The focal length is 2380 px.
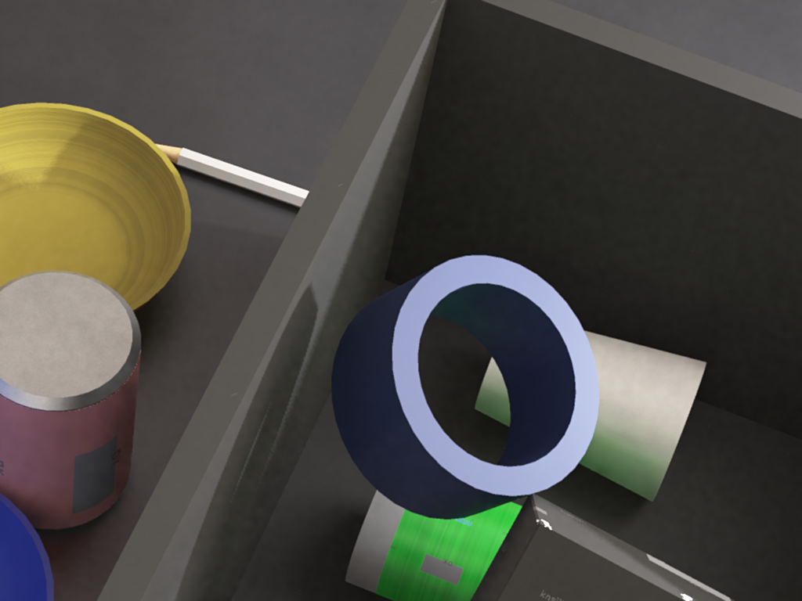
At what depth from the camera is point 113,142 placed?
47.53 inches

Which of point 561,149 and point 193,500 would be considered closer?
point 193,500

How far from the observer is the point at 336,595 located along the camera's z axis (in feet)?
3.611

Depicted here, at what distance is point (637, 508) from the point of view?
1151 mm

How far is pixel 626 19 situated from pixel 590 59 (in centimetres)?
31.2

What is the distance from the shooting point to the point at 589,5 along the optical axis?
4.409 ft

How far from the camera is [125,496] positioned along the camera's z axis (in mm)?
1119

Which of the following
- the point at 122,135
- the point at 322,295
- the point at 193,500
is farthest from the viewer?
the point at 122,135

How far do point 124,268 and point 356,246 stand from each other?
17.9cm

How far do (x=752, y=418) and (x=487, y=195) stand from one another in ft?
0.597

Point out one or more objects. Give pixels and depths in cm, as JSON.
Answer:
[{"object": "can", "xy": [66, 396], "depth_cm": 101.7}]

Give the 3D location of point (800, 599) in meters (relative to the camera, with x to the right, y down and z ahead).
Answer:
(0.190, 0.142, 1.133)

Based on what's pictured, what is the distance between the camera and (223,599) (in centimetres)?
106.4

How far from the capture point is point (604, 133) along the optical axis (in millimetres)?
1069

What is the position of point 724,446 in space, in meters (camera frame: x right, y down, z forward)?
(0.160, 0.072, 1.179)

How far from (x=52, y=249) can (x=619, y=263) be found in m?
0.284

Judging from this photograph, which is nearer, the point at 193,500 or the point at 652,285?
the point at 193,500

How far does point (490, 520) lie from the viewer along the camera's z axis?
106.4 centimetres
